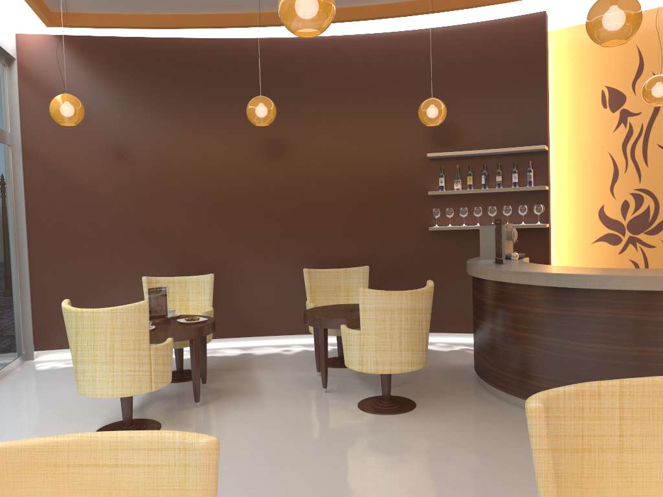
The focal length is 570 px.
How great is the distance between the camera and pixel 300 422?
14.4 feet

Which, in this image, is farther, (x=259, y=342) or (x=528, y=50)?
(x=259, y=342)

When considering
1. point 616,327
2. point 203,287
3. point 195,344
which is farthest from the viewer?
point 203,287

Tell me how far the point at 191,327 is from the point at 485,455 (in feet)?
8.29

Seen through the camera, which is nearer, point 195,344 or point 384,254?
point 195,344

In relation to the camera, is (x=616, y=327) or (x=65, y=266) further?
(x=65, y=266)

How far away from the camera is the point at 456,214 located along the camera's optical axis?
6943 millimetres

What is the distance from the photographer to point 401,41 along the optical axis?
6.98m

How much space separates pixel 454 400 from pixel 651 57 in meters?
4.67

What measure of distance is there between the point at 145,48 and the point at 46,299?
10.5 feet

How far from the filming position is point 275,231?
23.5 ft

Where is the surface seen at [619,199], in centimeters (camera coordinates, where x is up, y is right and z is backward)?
(58, 341, -681)

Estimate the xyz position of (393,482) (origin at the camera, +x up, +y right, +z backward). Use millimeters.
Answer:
(-1358, 362, -3331)

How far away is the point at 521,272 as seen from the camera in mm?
4354

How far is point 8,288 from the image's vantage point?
6291 millimetres

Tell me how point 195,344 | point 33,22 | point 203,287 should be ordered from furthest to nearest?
point 33,22, point 203,287, point 195,344

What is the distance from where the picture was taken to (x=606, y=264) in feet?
22.8

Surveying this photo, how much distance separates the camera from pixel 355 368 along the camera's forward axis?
4.48 m

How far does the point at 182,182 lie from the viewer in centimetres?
702

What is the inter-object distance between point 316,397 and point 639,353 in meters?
2.53

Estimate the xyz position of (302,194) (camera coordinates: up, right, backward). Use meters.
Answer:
(0.67, -0.37, -7.16)

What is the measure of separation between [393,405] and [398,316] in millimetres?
833

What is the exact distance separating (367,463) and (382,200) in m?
4.03
